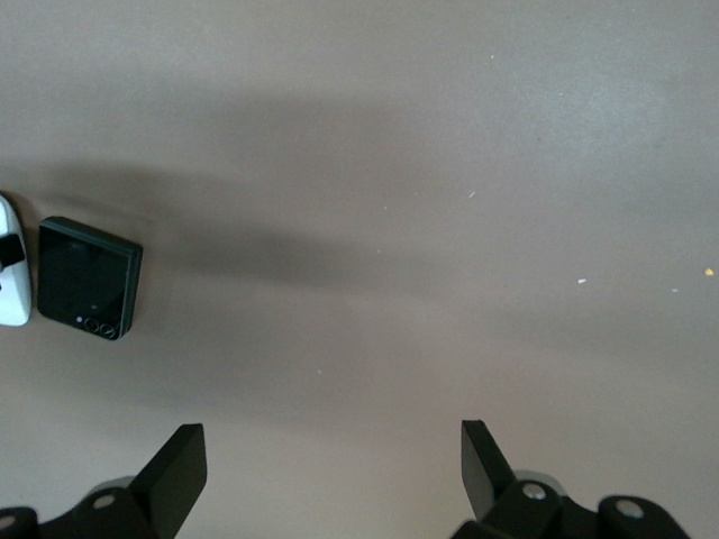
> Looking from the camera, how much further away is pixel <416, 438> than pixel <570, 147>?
9.2 centimetres farther.
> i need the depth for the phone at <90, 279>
Depth: 33.0 centimetres.
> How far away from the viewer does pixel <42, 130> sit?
It's 30.8 centimetres away.
